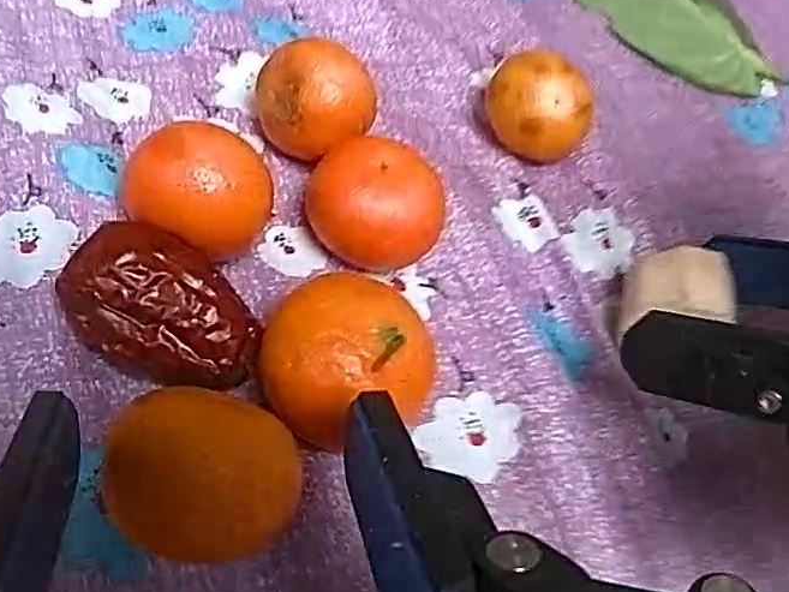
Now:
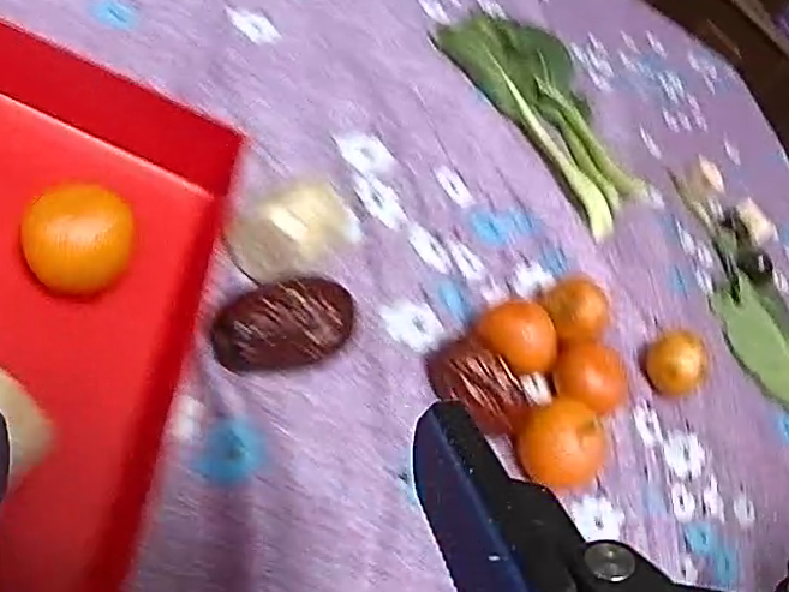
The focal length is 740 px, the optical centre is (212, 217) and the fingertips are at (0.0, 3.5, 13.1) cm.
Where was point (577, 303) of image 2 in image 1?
[301, 87]
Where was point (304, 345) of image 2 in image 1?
out of view
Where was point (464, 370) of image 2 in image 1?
[94, 295]
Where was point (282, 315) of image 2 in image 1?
out of view
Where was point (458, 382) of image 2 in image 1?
[92, 319]
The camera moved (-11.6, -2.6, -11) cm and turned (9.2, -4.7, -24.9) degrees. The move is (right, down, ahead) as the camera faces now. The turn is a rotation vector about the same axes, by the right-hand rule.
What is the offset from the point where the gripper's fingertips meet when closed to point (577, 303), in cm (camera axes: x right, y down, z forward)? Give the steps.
Same point in image 1: (301, 87)
Lens distortion: too large to triangulate
Depth ≈ 29.0 cm
Right of the camera ≈ 15.7 cm
Down from the camera ≈ 3.7 cm
Offset = (right, down, depth) - fingertips = (15.7, 3.7, 29.0) - (0.0, 3.5, 13.1) = (15.7, 0.2, 15.9) cm
Between the fingers? no
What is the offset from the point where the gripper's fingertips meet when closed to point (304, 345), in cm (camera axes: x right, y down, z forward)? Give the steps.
Same point in image 1: out of view, so can't triangulate
Depth ≈ 23.6 cm
Right of the camera = (x - centre x) × depth / focal length = (304 - 212) × 23.6 / 740 = 2.9 cm
Down from the camera = (y - centre y) × depth / focal length = (345 - 217) × 23.6 / 740 = 4.1 cm
Offset = (right, down, depth) - fingertips = (2.9, 4.1, 23.6) - (0.0, 3.5, 13.1) = (2.9, 0.6, 10.5) cm
Between the fingers? no
